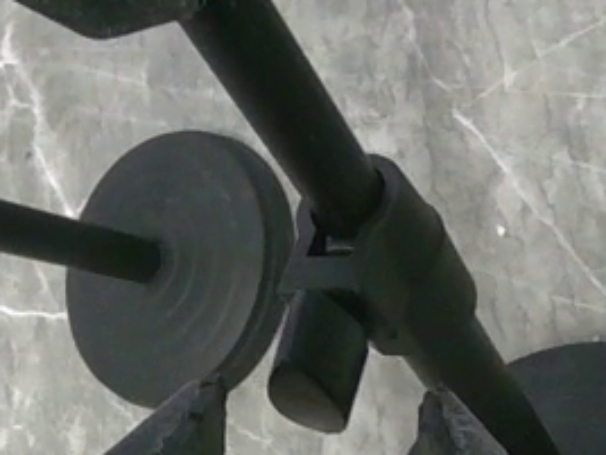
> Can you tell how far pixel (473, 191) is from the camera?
32.3 cm
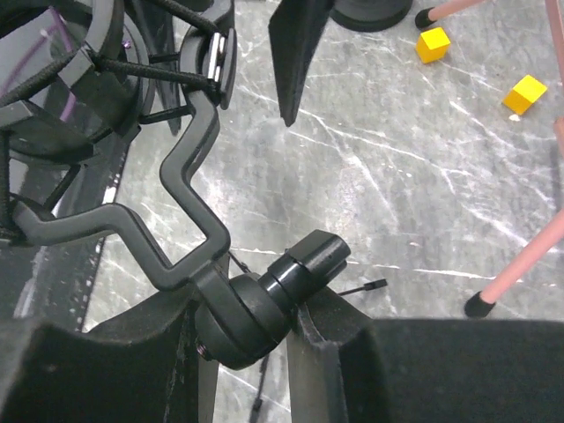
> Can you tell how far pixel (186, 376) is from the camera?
7.7 cm
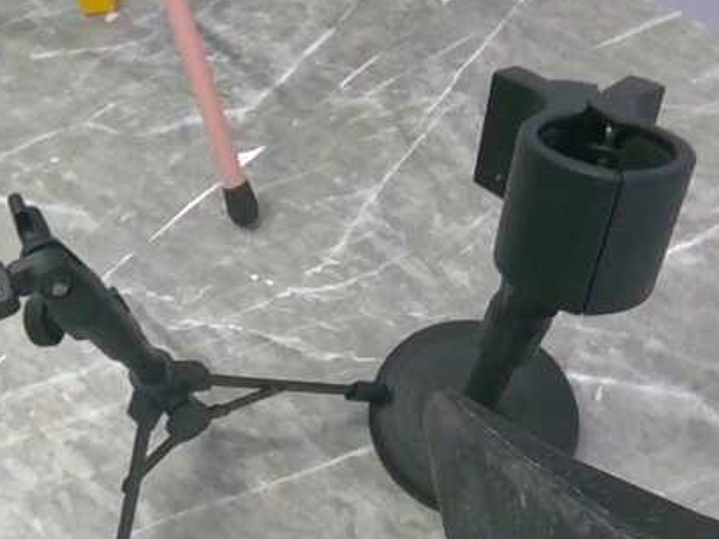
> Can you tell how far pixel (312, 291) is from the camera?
47.1 cm
